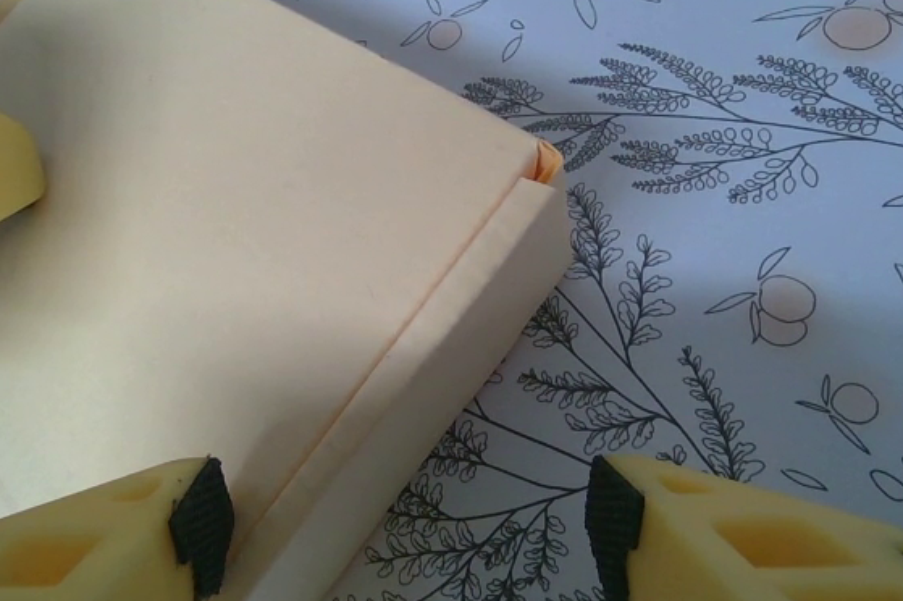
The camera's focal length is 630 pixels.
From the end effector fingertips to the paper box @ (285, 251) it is 4 cm.
